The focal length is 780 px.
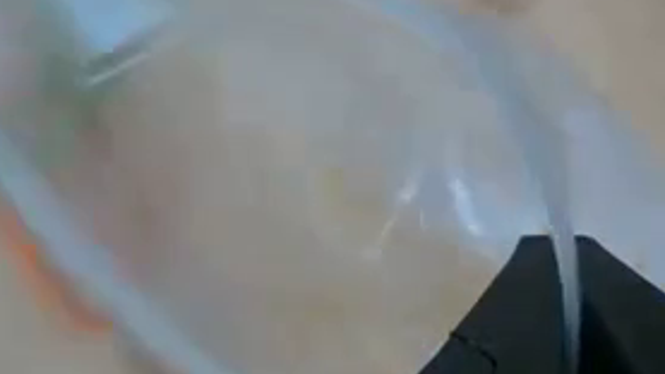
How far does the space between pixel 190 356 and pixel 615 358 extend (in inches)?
7.22

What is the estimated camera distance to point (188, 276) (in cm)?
24.2

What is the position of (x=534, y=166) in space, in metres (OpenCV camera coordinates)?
(0.061, -0.006, 0.230)

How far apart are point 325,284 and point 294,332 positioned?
0.02 meters

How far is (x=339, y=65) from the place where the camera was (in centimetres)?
24.1

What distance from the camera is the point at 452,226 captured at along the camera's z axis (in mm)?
233

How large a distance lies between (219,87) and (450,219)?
8.0cm

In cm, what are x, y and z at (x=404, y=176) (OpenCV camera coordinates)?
(2.2, -0.3, 23.6)

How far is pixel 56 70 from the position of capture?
9.90 inches

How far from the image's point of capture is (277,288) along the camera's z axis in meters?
0.24

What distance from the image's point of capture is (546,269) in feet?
0.29

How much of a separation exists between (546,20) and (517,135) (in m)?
0.04

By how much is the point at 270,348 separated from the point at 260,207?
41 mm

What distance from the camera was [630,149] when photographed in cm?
22.6

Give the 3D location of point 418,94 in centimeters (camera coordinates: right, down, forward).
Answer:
(2.7, -2.8, 23.7)

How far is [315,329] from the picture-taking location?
236 mm

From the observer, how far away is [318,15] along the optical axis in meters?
0.24

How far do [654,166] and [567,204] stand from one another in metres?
0.03
